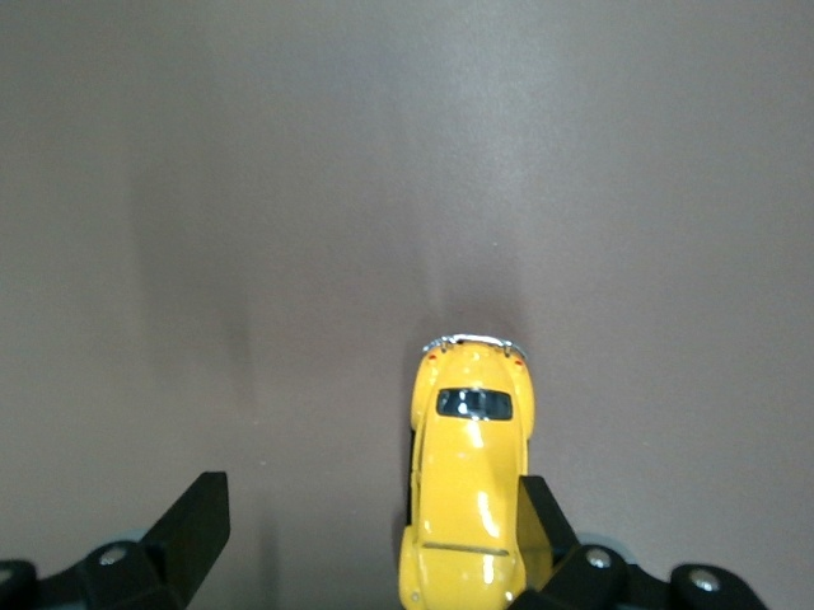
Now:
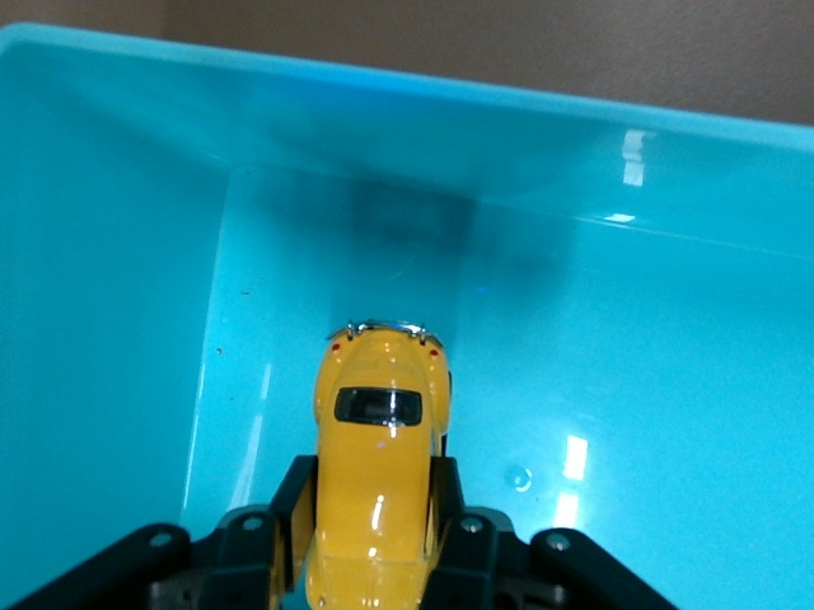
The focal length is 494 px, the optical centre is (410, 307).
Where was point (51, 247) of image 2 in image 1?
out of view
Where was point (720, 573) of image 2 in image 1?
out of view
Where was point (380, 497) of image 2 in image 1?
moved
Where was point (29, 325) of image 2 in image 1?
out of view
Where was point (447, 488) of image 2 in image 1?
on the gripper
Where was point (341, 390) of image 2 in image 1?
moved
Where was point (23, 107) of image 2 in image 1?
out of view
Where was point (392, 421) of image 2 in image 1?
moved
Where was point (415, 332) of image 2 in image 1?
moved
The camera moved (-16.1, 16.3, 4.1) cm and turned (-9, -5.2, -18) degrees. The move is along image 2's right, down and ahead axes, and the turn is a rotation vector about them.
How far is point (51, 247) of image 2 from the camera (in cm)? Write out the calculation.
Match in image 1: out of view, so can't triangulate
Depth by eye ≈ 14.6 cm
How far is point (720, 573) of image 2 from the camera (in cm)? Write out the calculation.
Match in image 1: out of view, so can't triangulate
Depth by eye ≈ 19.5 cm
